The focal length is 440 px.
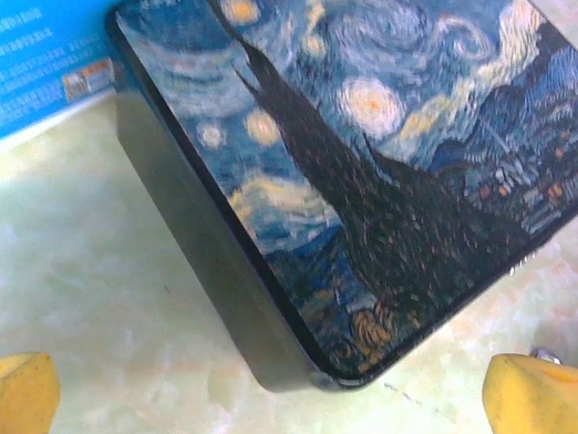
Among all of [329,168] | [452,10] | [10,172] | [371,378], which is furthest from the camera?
[452,10]

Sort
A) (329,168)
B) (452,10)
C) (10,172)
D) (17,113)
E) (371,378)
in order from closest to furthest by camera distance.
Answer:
(371,378) → (329,168) → (17,113) → (10,172) → (452,10)

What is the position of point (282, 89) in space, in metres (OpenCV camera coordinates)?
(-0.003, -0.054, 0.184)

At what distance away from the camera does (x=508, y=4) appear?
0.26m

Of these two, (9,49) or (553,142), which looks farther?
(553,142)

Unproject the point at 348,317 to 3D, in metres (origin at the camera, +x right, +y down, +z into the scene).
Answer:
(0.020, 0.035, 0.152)

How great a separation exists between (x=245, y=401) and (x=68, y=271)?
0.11 metres

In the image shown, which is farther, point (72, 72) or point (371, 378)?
point (72, 72)

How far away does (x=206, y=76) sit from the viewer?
0.575 ft

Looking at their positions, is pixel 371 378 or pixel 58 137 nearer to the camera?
pixel 371 378

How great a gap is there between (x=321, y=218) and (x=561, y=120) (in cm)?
15.3

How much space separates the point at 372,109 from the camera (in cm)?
19.4

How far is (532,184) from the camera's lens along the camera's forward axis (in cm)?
20.5

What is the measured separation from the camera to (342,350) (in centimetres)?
14.7

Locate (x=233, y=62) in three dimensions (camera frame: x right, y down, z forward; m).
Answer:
(-0.024, -0.065, 0.182)

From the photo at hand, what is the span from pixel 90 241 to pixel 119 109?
0.227 ft

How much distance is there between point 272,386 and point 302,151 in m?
0.11

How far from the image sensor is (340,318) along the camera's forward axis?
151mm

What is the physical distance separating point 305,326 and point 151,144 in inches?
4.11

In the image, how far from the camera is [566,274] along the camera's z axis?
1.004ft

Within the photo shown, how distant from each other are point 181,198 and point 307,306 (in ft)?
0.26

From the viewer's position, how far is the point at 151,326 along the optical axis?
8.29 inches

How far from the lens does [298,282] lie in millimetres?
152
